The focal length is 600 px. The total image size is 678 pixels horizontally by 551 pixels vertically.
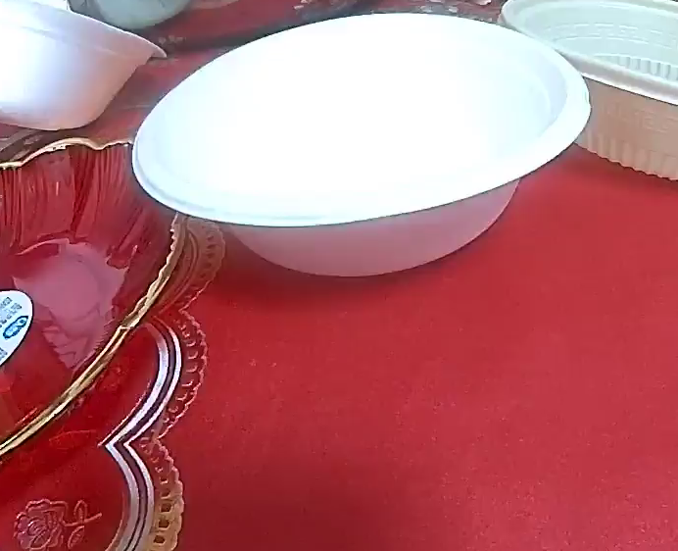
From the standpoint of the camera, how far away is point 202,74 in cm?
20.3

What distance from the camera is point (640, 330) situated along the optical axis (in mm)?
148

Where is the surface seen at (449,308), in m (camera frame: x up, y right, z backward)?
(-0.009, 0.030, -0.162)

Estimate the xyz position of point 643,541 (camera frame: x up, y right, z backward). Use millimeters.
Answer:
(-53, 62, -104)

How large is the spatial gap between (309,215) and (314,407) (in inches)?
1.84

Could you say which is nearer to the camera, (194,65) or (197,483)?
(197,483)

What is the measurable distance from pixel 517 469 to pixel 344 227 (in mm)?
65

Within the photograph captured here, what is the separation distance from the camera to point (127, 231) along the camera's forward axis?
19.5 centimetres

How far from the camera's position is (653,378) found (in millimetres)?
136

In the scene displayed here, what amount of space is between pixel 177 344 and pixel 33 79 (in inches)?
6.13

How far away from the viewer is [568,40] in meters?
0.248

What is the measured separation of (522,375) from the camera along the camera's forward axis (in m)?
0.141

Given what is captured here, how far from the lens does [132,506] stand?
5.00 inches

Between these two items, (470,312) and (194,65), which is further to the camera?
(194,65)

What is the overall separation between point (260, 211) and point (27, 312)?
104mm

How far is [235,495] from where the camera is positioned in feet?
0.413

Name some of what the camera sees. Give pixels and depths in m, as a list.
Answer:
- white bowl (357,142): 0.215 m

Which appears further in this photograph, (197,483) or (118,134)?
(118,134)
